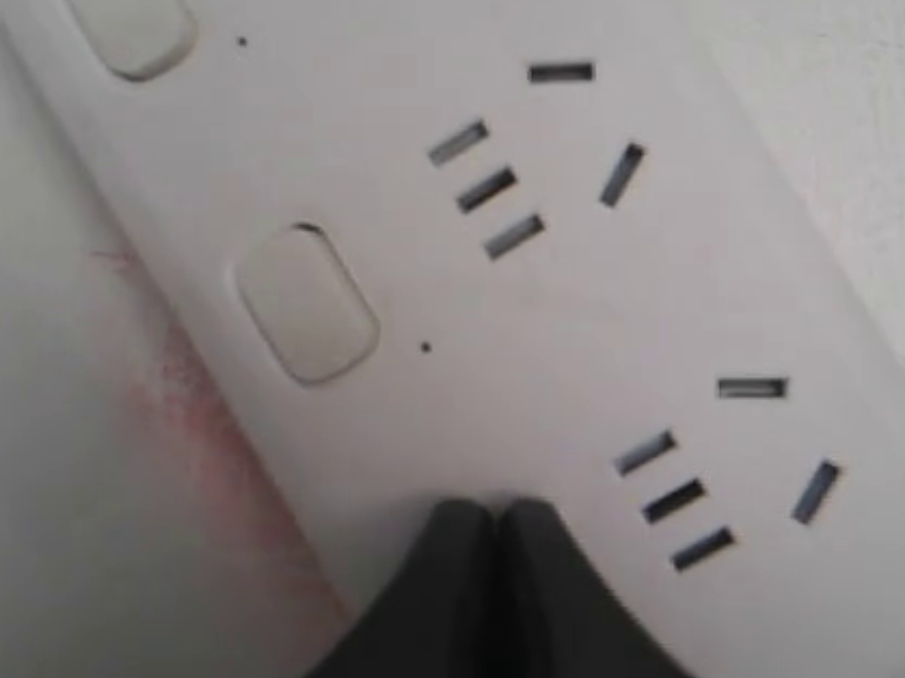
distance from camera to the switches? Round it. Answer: I'd estimate 12cm.
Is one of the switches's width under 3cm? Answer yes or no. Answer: yes
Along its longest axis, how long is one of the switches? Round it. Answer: Around 2cm long.
